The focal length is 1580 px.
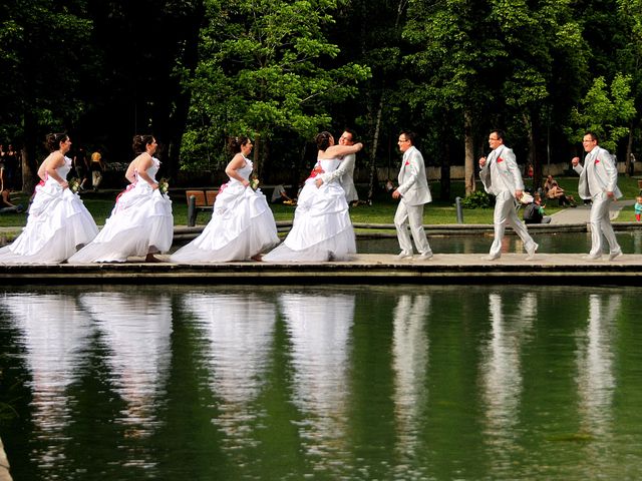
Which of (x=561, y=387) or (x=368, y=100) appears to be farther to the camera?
(x=368, y=100)

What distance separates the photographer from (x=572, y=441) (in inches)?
387

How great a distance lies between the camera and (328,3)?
2261 inches

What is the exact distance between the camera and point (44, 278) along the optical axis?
2255 centimetres

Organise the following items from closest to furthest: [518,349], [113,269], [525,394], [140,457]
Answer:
[140,457]
[525,394]
[518,349]
[113,269]

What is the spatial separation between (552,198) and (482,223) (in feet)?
62.3

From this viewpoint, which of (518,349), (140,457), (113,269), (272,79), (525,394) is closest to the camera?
(140,457)

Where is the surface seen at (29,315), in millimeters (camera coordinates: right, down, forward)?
(-3286, 843, 17797)

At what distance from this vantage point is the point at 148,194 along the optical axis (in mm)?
23578

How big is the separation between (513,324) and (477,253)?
13519mm

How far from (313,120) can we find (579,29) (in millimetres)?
13008

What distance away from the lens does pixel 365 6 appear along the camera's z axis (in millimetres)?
63938

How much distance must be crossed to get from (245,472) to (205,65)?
161ft

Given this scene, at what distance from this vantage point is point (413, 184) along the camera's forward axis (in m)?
23.3

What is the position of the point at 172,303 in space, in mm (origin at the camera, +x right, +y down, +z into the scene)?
(-1823, 767, 19312)

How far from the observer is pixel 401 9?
66062 mm

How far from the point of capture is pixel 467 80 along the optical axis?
5941 cm

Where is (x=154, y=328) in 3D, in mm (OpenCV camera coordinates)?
(-1716, 907, 16312)

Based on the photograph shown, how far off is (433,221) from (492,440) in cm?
3638

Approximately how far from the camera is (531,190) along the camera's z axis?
6869 centimetres

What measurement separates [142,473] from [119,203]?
49.2 feet

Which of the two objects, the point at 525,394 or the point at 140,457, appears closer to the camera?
the point at 140,457

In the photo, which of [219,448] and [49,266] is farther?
[49,266]
